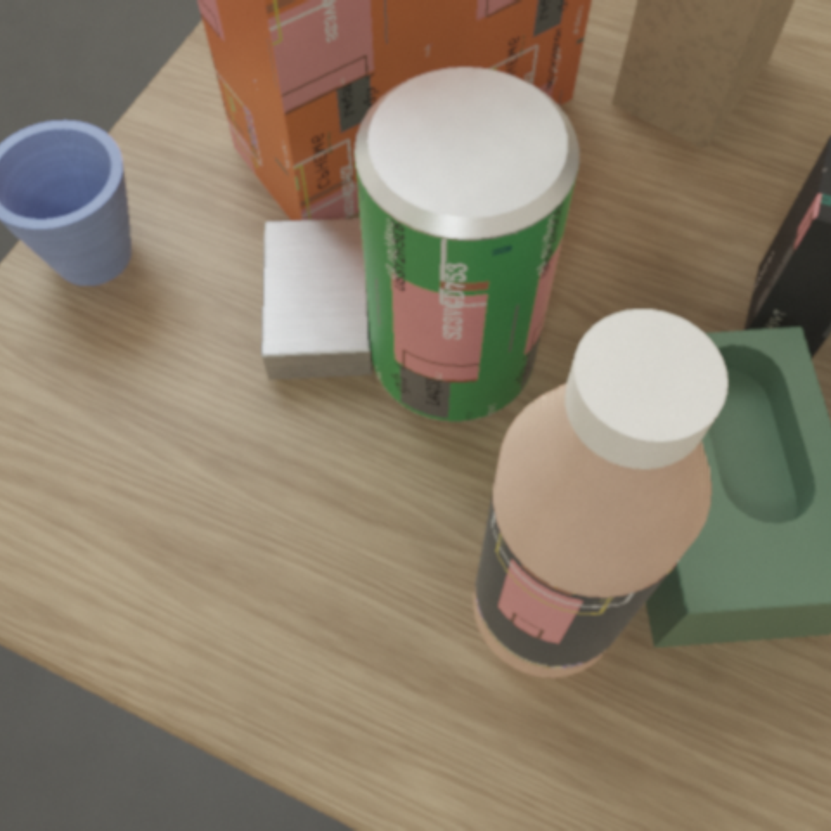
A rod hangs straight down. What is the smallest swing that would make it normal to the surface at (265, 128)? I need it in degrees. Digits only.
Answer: 90
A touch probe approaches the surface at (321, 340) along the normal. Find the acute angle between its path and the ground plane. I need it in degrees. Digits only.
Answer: 90
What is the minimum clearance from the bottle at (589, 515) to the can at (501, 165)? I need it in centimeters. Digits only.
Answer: 4.9
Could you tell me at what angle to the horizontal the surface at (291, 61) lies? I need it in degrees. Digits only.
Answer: 90
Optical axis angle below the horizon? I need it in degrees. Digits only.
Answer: 63
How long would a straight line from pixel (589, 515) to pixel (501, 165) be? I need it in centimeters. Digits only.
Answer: 11.2
